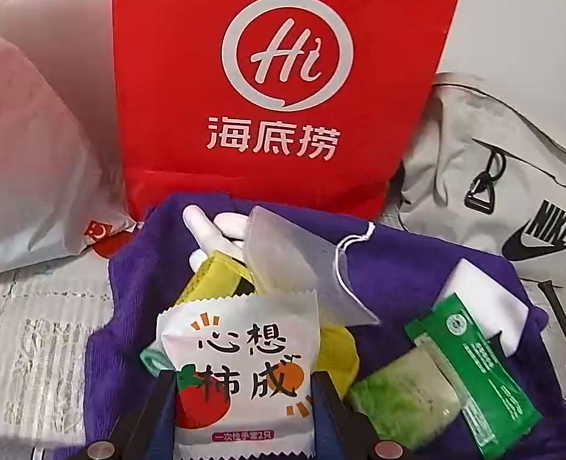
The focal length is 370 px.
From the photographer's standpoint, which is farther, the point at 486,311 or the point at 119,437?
the point at 486,311

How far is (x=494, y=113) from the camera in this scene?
298 millimetres

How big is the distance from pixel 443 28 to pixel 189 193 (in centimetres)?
23.1

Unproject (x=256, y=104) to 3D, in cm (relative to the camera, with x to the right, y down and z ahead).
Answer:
(-1.7, -8.8, 24.4)

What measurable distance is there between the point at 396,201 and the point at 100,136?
29.5 centimetres

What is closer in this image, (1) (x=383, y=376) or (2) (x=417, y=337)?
(1) (x=383, y=376)

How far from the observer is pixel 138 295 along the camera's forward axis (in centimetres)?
20.3

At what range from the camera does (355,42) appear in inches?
8.64

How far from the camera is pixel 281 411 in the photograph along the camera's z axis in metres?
0.102

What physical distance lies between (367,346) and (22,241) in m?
0.257

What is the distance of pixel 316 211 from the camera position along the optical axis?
30.1 cm

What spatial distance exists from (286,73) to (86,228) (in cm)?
19.1

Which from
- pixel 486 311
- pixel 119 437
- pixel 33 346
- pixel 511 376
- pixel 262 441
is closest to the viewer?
pixel 119 437

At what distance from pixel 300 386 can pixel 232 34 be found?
0.203 meters

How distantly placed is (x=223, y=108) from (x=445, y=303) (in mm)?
221

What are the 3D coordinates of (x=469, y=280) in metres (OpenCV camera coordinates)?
(0.159, 0.036, 0.280)

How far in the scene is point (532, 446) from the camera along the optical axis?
20.3 centimetres

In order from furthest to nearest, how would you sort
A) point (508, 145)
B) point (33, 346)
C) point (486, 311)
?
point (508, 145), point (486, 311), point (33, 346)

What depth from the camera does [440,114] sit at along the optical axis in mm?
316

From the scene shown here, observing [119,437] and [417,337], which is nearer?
[119,437]

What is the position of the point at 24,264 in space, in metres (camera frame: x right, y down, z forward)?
(-0.186, 0.018, 0.217)

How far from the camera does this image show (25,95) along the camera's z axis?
174 millimetres

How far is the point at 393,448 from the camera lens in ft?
0.230
